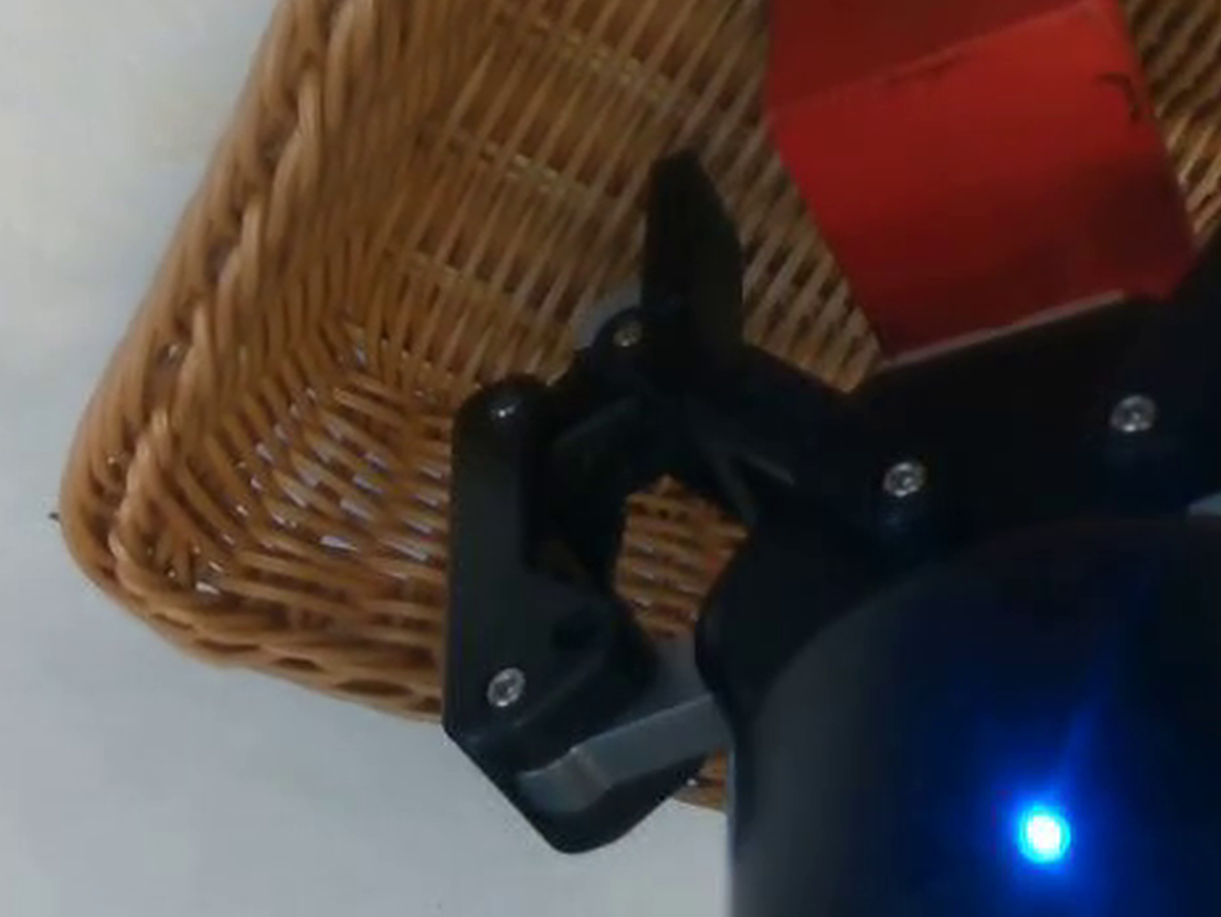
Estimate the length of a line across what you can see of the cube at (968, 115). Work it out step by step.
Physical size ≈ 4.8 cm
Opposite edges: (791, 174), (1137, 59)
Apparent size = sqrt((1137 - 791)^2 + (174 - 59)^2) = 365 px
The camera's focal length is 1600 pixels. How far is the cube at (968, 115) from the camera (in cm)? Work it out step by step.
Distance = focal length * physical size / apparent size = 1600 * 4.8 / 365 = 21.0 cm
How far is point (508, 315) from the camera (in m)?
0.303
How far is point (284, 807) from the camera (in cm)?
43.1
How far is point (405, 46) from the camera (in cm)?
22.8
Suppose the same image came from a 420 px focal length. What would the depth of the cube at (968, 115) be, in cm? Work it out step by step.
Distance = focal length * physical size / apparent size = 420 * 4.8 / 365 = 5.5 cm
